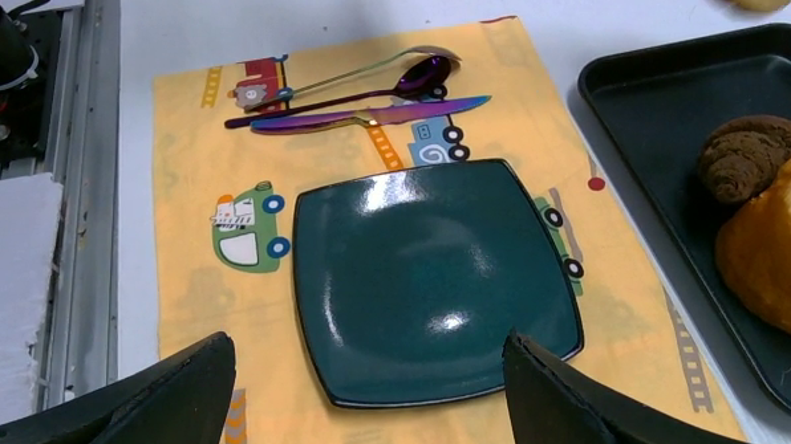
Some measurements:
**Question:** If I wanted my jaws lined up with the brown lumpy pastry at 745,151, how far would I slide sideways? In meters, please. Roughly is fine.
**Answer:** Close to 0.25 meters to the right.

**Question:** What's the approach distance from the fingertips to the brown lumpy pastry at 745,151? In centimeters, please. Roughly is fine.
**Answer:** 22 centimeters ahead.

